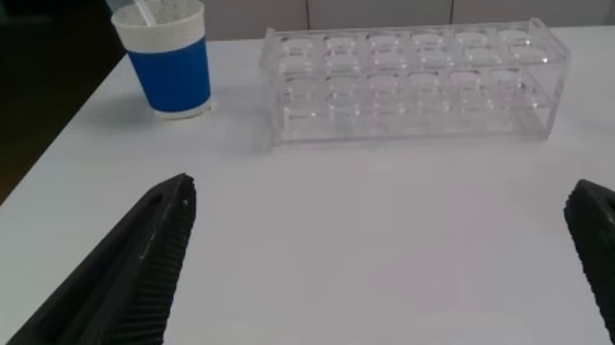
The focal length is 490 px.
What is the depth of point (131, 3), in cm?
41.4
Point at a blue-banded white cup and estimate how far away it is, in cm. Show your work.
Position in the image: (165, 45)
Edge pixels: (156, 1), (167, 118)
Apparent size = √((167 - 156)² + (118 - 1)²) = 118 px
Real size ≈ 10.5 cm
Depth = focal length × real size / apparent size = 490 × 10.5 / 118 = 43.6 cm
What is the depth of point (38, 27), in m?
2.87
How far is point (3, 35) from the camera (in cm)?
281.0
